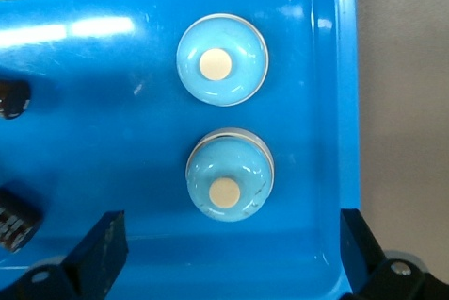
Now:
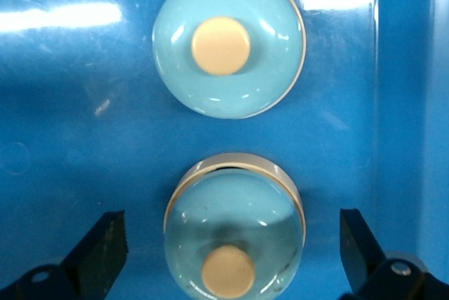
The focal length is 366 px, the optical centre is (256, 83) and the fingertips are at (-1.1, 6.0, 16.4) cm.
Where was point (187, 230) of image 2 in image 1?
[200, 171]
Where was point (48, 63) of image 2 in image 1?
[106, 70]
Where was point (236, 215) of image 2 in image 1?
[229, 162]
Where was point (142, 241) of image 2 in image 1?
[172, 185]
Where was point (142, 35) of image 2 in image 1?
[168, 54]
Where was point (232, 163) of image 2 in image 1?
[227, 133]
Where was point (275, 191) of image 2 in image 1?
[253, 149]
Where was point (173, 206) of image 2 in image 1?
[192, 159]
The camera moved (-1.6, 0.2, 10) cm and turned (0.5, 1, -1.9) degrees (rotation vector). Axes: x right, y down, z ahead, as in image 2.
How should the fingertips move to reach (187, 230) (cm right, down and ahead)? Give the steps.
Same point in image 1: (200, 171)
Lens distortion: small
With the camera's turn undone = (200, 171) rotated by (-0.5, -1, 1.9) degrees = (190, 173)
Disparity in y = 173 - 230 = -57 px
Pixels from centre = 173 - 83 = 90 px
Depth = (focal length · move down - pixels from centre · move ahead) / disparity = (366 · 0.2 - 90 · 10) / (-57) = (73.2 - 900) / (-57) = -826.8 / (-57) = 14.5 cm
Right of the camera = (x - centre x) · depth / focal length = (187 - 256) · 14.5 / 366 = -2.7 cm
Down from the camera = (y - centre y) · depth / focal length = (230 - 83) · 14.5 / 366 = 5.8 cm
From the fingertips = (right, down, depth) - fingertips = (-2.7, 5.8, 14.5) - (-1.1, 6.0, 16.4) = (-1.6, -0.2, -1.9) cm
Between the fingers? yes
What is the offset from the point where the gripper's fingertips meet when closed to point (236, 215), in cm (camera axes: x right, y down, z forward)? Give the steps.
Same point in image 1: (229, 162)
Lens distortion: small
With the camera's turn undone = (229, 162) rotated by (-0.5, -1, 1.9) degrees = (220, 164)
Disparity in y = 164 - 215 = -51 px
Pixels from centre = 164 - 83 = 81 px
Depth = (focal length · move down - pixels from centre · move ahead) / disparity = (366 · 0.2 - 81 · 10) / (-51) = (73.2 - 810) / (-51) = -736.8 / (-51) = 14.4 cm
Right of the camera = (x - centre x) · depth / focal length = (236 - 256) · 14.4 / 366 = -0.8 cm
Down from the camera = (y - centre y) · depth / focal length = (215 - 83) · 14.4 / 366 = 5.2 cm
From the fingertips = (right, down, depth) - fingertips = (-0.8, 5.2, 14.4) - (-1.1, 6.0, 16.4) = (0.3, -0.8, -2.0) cm
Between the fingers? yes
